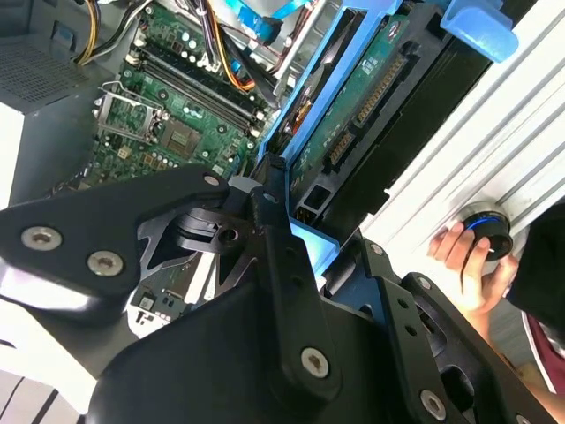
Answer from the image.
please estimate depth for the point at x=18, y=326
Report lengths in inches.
about 2.5 inches
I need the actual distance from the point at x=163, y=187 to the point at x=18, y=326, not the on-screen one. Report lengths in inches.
about 1.8 inches
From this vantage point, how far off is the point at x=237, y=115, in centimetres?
about 39.5 centimetres
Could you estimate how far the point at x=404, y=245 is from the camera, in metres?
about 0.504 metres
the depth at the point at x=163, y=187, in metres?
about 0.096 metres
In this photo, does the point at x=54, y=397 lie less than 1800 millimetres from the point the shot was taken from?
yes
